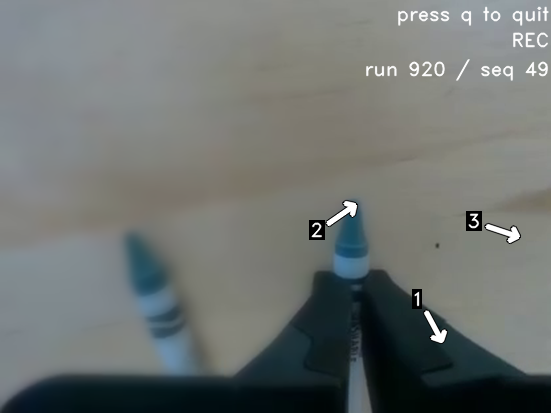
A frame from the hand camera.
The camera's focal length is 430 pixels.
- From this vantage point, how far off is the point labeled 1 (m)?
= 0.066
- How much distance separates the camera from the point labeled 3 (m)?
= 0.095
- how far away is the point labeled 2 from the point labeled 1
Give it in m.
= 0.037
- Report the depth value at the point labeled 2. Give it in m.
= 0.095
